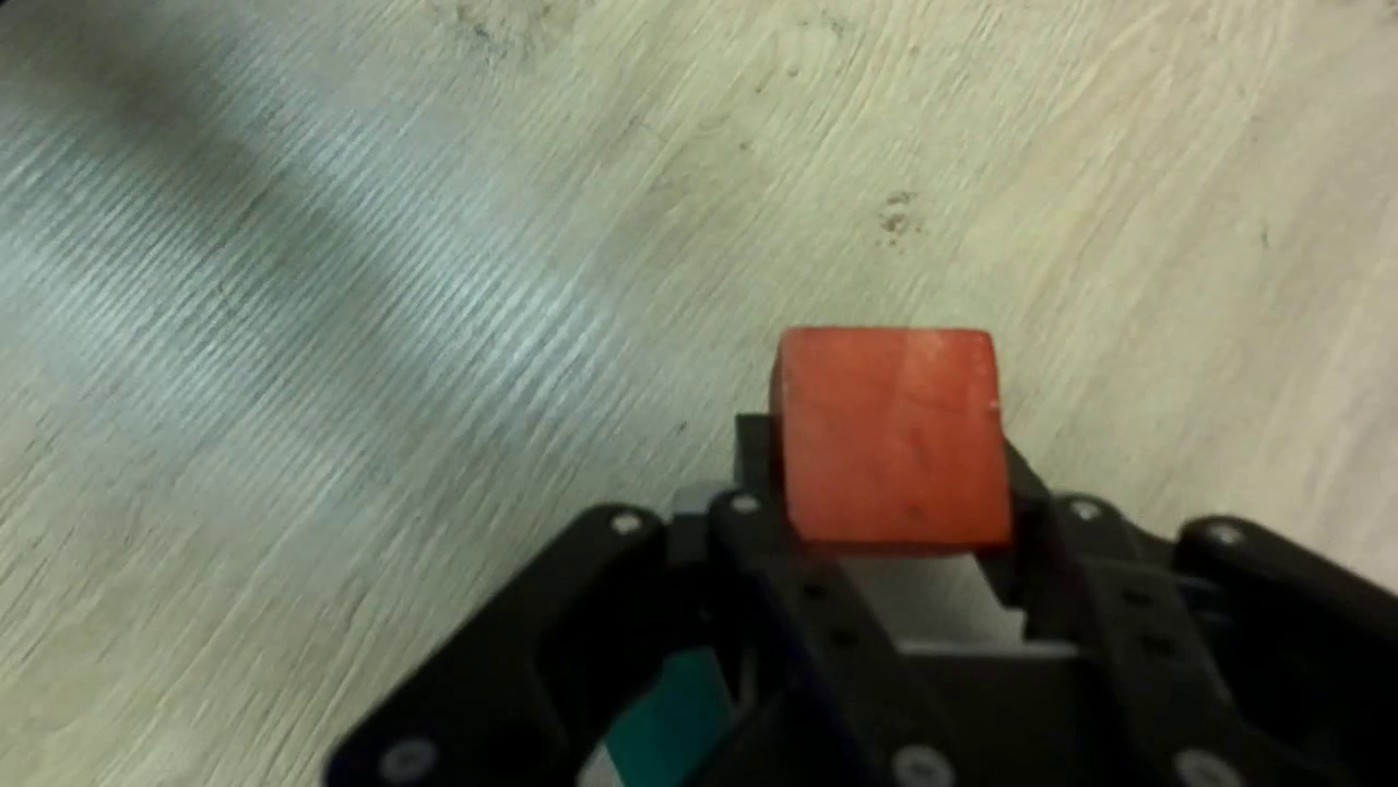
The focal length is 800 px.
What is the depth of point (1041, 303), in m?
0.313
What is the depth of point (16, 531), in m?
0.259
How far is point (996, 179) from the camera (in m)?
0.319
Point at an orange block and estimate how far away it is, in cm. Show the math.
Position in the image: (886, 391)
Edge pixels: (779, 440), (1002, 440)
Size in pixels = 1002 - 779 = 223 px
Real size: about 3.9 cm
Distance from the camera = focal length * real size / size in pixels = 800 * 3.9 / 223 = 14.0 cm
